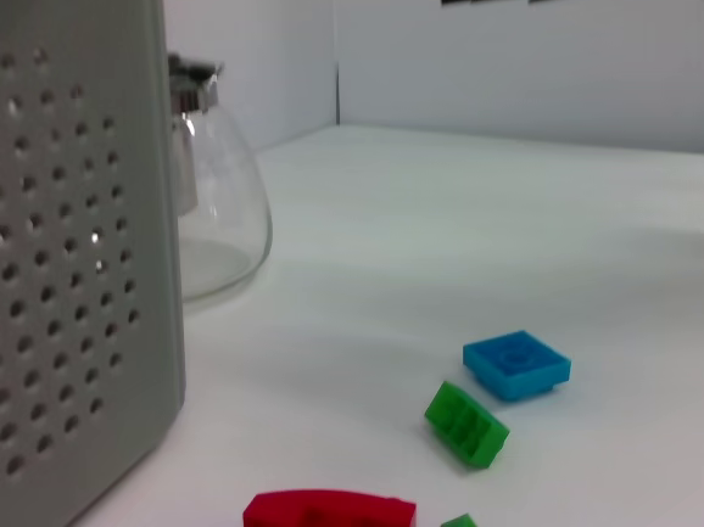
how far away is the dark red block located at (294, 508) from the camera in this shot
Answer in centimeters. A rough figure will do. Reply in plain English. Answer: The dark red block located at (294, 508) is at a depth of 22cm.
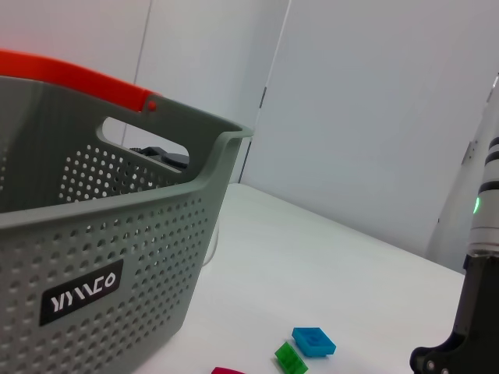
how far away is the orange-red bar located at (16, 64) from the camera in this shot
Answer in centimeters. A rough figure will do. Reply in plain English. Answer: The orange-red bar located at (16, 64) is at a depth of 46cm.
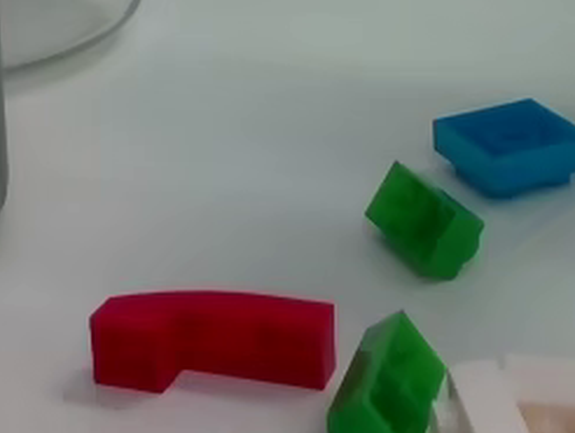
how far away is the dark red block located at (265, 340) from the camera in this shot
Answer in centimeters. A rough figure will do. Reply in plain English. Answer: The dark red block located at (265, 340) is at a depth of 29cm.
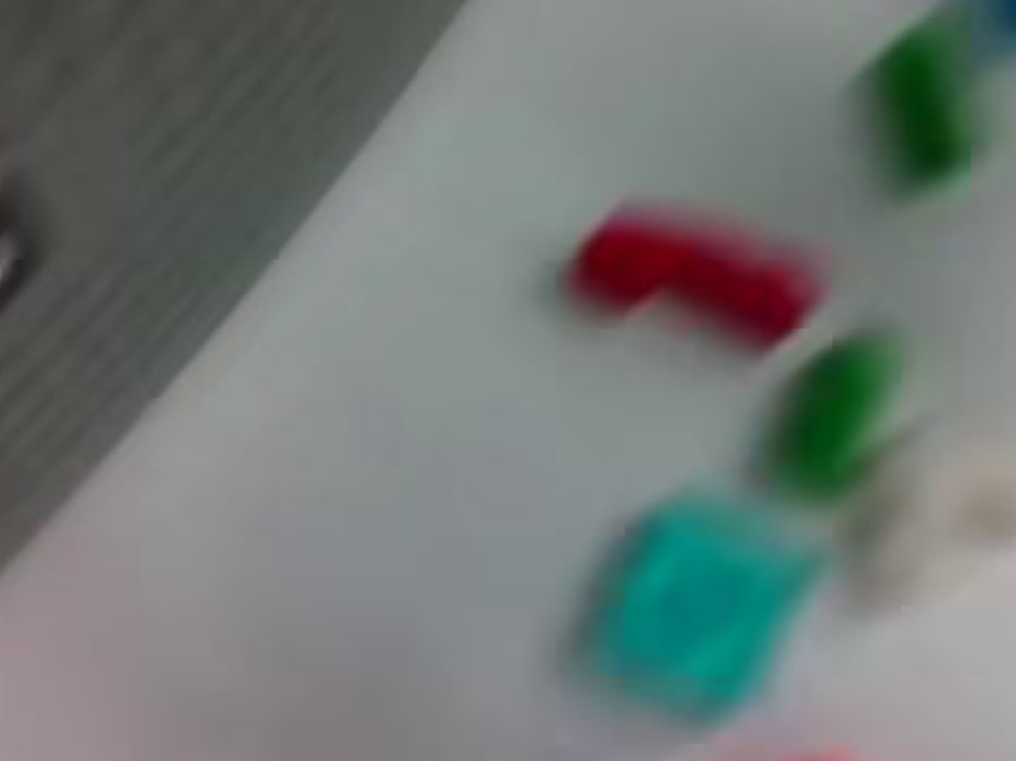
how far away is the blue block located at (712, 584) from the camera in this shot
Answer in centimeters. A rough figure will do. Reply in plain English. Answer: The blue block located at (712, 584) is at a depth of 25cm.
